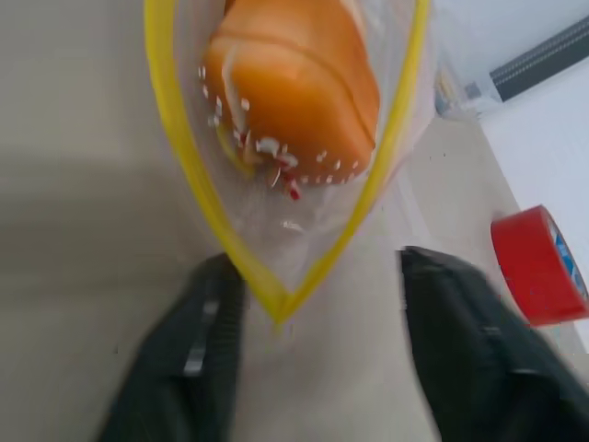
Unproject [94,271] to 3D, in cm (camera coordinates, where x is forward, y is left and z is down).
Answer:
(7.7, 4.2, 1.1)

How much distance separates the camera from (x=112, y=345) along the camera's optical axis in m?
0.074

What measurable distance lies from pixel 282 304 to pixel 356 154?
0.048 m

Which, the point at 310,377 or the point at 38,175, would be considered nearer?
the point at 38,175

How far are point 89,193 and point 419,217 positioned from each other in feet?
0.601

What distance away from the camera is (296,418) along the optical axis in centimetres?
9.7

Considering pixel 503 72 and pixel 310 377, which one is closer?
pixel 310 377

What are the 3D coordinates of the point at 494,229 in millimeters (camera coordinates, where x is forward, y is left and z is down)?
(337, -190, 9)

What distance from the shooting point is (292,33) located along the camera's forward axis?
0.088 m

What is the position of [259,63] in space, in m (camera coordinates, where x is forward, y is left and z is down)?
(0.086, 0.007, -0.037)

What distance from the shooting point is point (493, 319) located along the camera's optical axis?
6.4cm

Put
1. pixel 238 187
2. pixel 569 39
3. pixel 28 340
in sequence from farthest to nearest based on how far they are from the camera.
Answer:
pixel 569 39 → pixel 238 187 → pixel 28 340

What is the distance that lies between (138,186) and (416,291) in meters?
0.072

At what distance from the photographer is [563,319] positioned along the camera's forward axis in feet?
1.019

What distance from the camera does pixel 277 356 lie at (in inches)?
3.91

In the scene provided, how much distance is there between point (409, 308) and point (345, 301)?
35 mm

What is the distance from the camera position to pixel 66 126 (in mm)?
85

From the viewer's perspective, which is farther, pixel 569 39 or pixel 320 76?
pixel 569 39

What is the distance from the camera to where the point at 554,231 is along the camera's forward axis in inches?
13.13

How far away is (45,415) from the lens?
0.207ft

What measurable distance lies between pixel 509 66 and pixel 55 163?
756mm

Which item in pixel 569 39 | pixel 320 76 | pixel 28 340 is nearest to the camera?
pixel 28 340
